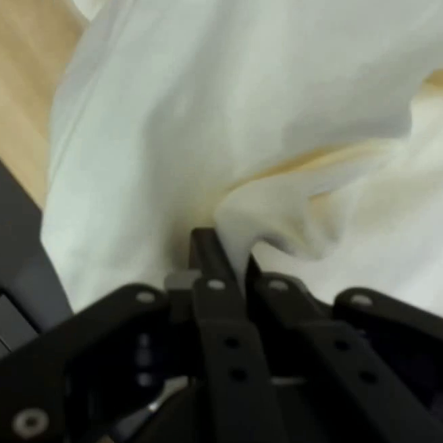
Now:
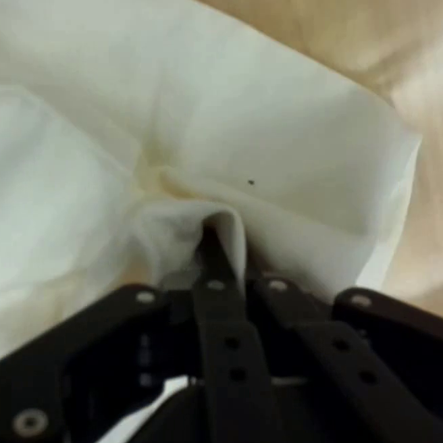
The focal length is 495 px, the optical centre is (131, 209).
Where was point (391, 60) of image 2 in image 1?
out of view
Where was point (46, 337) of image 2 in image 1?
on the gripper
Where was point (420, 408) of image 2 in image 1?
on the gripper
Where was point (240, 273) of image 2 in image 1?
on the gripper
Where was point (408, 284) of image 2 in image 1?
out of view
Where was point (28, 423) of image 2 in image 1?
on the gripper
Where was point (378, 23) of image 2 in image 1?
out of view
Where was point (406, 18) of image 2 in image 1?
out of view
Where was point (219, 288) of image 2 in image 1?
on the gripper
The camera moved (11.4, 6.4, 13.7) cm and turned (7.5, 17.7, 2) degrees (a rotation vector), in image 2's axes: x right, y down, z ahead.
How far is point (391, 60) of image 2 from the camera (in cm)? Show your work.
Match in image 1: out of view, so can't triangulate
Depth by eye: about 19.4 cm
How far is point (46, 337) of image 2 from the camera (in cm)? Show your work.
Match in image 1: it moves with the camera, so can't triangulate
Depth by eye: about 10.3 cm
